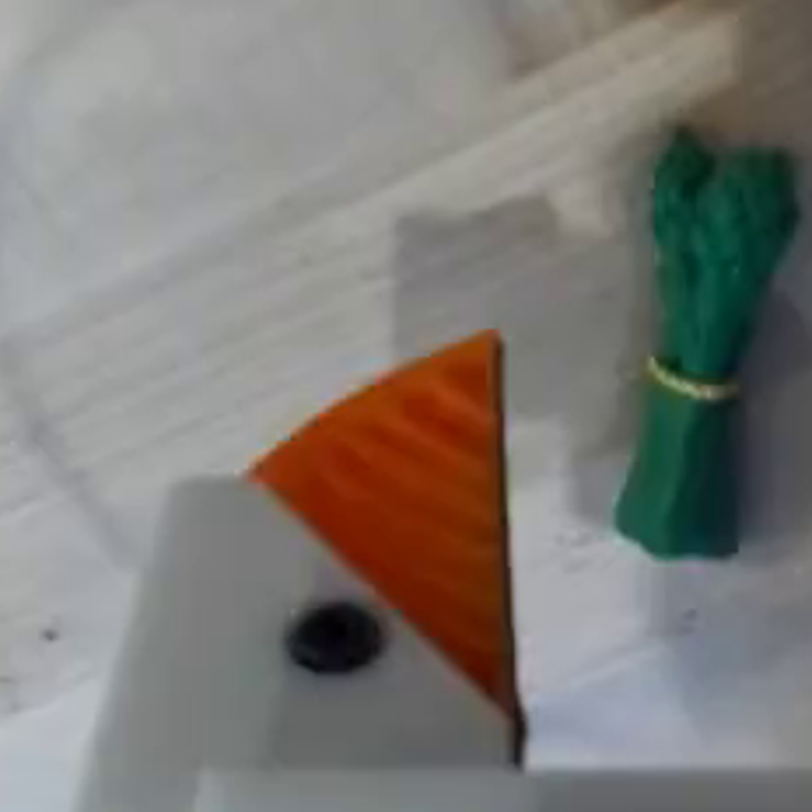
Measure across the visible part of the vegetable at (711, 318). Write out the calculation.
True span ≈ 9.3 cm
Opposite edges: (685, 557), (731, 147)
Apparent span = √((731 − 685)² + (557 − 147)²) = 413 px
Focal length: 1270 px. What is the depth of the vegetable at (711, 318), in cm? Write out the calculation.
Depth = focal length × true span / apparent span = 1270 × 9.3 / 413 = 28.6 cm
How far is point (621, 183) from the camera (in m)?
0.295
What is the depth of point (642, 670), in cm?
32.2
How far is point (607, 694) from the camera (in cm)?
32.5
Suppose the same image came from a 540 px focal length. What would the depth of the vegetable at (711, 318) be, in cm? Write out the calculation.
Depth = focal length × true span / apparent span = 540 × 9.3 / 413 = 12.2 cm
